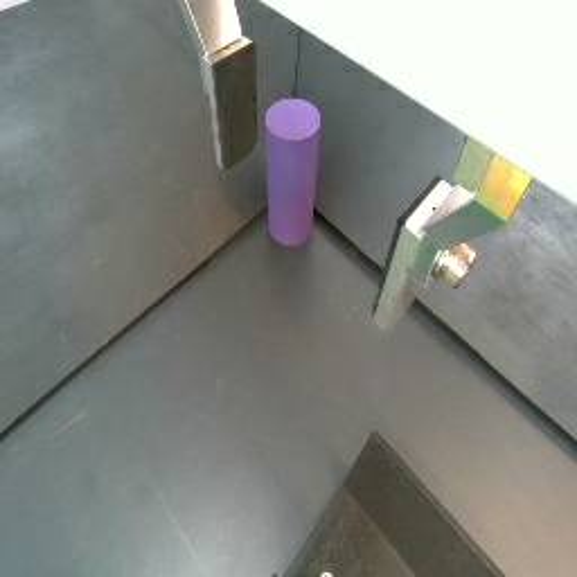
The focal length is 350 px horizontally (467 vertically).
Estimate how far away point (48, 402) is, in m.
0.297
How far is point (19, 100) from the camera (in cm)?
27.6
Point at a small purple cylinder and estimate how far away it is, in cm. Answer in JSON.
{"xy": [294, 172], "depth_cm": 32.1}
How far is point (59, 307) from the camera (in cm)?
29.6
